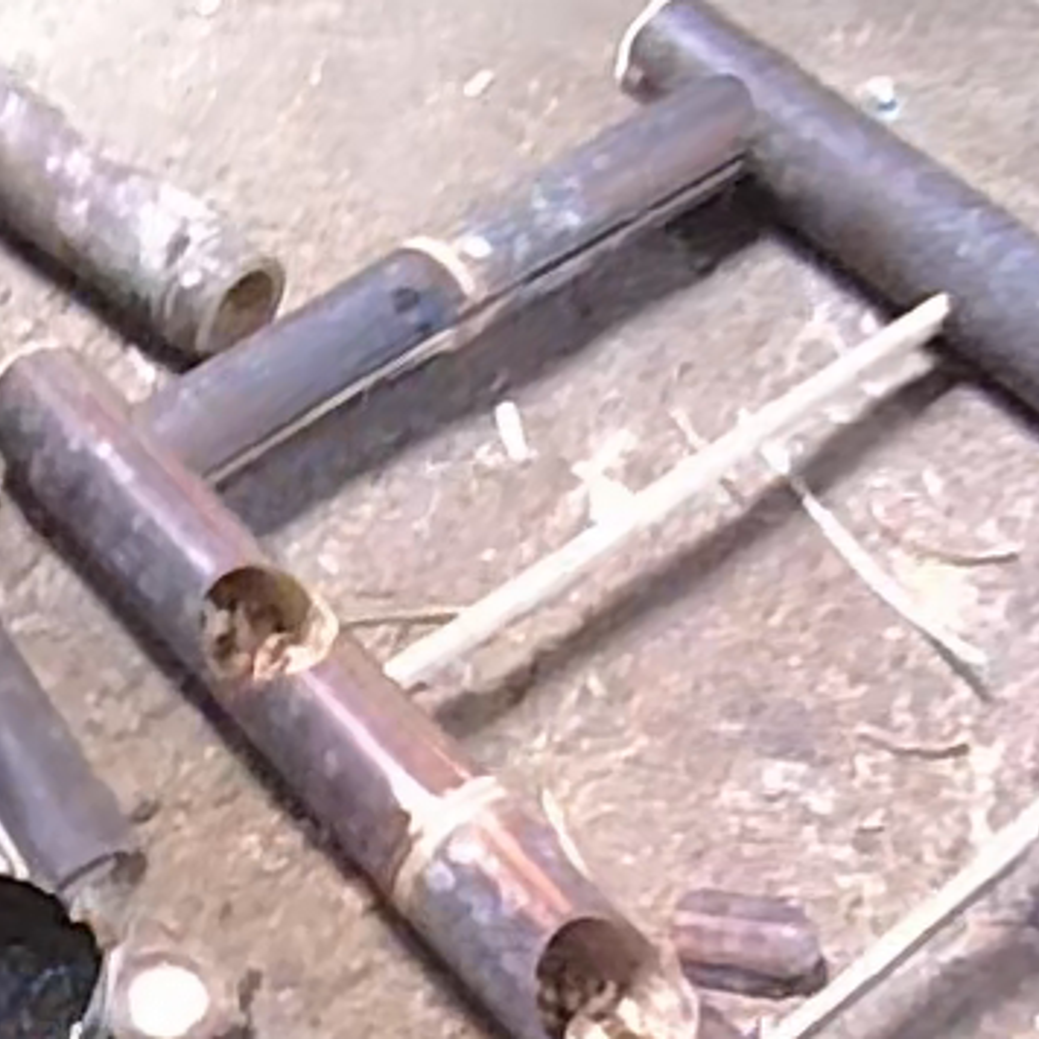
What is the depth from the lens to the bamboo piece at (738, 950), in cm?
75.8
